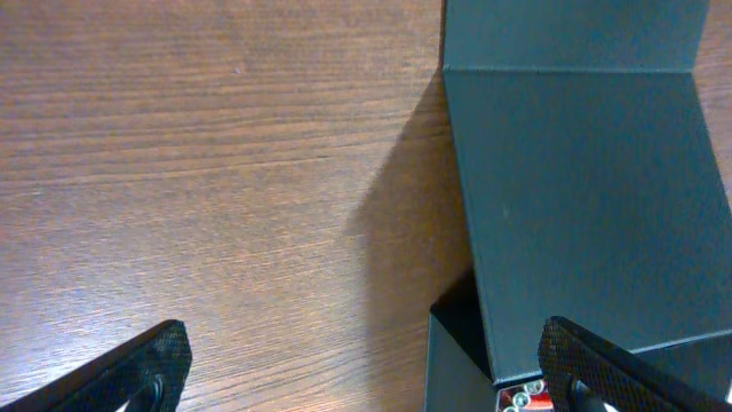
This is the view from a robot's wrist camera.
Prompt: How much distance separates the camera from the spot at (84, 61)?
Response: 18.2 cm from the camera.

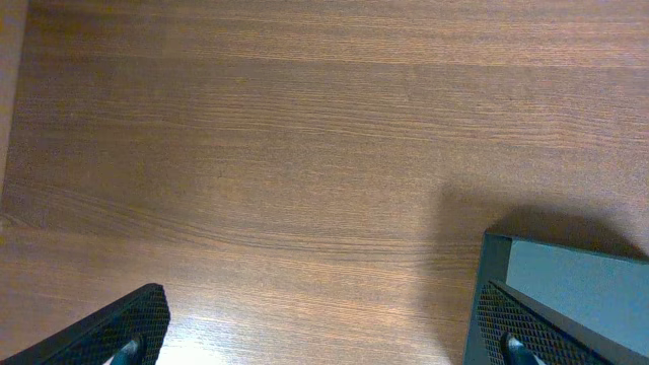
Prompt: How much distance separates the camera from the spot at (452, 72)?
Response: 44.6 cm from the camera.

